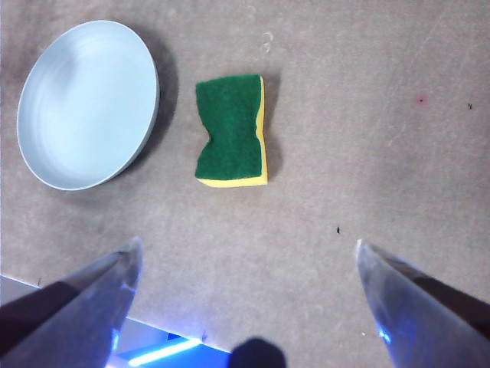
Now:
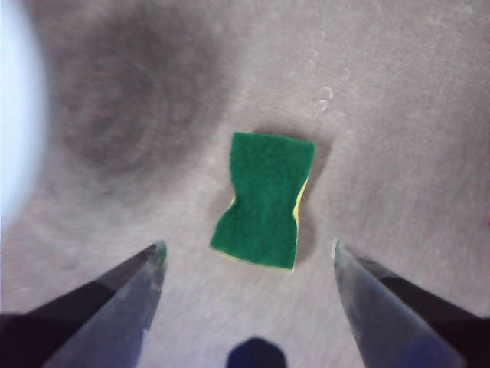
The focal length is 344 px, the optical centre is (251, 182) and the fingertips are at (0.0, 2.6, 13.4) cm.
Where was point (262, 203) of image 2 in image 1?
[227, 131]
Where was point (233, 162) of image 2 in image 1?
[200, 108]
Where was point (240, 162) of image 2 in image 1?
[205, 105]
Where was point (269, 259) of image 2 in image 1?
[241, 171]
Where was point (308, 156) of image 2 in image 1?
[256, 85]
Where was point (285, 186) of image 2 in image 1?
[243, 114]
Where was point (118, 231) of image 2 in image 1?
[129, 193]
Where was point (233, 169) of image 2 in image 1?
[202, 114]
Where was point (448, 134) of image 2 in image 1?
[371, 39]
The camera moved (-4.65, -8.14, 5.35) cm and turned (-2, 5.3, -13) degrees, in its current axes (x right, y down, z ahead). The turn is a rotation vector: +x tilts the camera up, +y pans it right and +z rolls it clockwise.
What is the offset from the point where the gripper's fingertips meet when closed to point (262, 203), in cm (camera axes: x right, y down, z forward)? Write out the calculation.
Match in image 1: (227, 131)
Lens distortion: small
With the camera's turn undone = (227, 131) rotated by (2, -5.3, 13) degrees = (208, 110)
Shift in y = 110 - 203 = -93 px
Pixels from centre = 110 - 182 = -72 px
Depth = (focal length * move down - pixels from centre * move ahead) / shift = (344 * (-8.14) - (-72) * 5.35) / (-93) = (-2800.16 - (-385.2)) / (-93) = -2414.96 / (-93) = 26.0 cm
Right of the camera = (x - centre x) * depth / focal length = (262 - 251) * 26.0 / 344 = 0.8 cm
Down from the camera = (y - centre y) * depth / focal length = (203 - 182) * 26.0 / 344 = 1.6 cm
From the fingertips = (right, down, depth) - fingertips = (0.8, 1.6, 26.0) - (0.0, 2.6, 13.4) = (0.8, -1.0, 12.6) cm
Would closing now pinch that exact spot? no
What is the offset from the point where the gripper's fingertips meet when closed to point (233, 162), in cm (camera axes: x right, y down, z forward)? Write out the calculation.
Match in image 1: (200, 108)
Lens distortion: small
With the camera's turn undone = (200, 108) rotated by (2, -5.3, 13) degrees = (187, 81)
Shift in y = 81 - 162 = -81 px
Pixels from centre = 81 - 182 = -101 px
Depth = (focal length * move down - pixels from centre * move ahead) / shift = (344 * (-8.14) - (-101) * 5.35) / (-81) = (-2800.16 - (-540.35)) / (-81) = -2259.81 / (-81) = 27.9 cm
Right of the camera = (x - centre x) * depth / focal length = (233 - 251) * 27.9 / 344 = -1.5 cm
Down from the camera = (y - centre y) * depth / focal length = (162 - 182) * 27.9 / 344 = -1.6 cm
From the fingertips = (right, down, depth) - fingertips = (-1.5, -1.6, 27.9) - (0.0, 2.6, 13.4) = (-1.5, -4.2, 14.5) cm
Would closing now pinch that exact spot? no
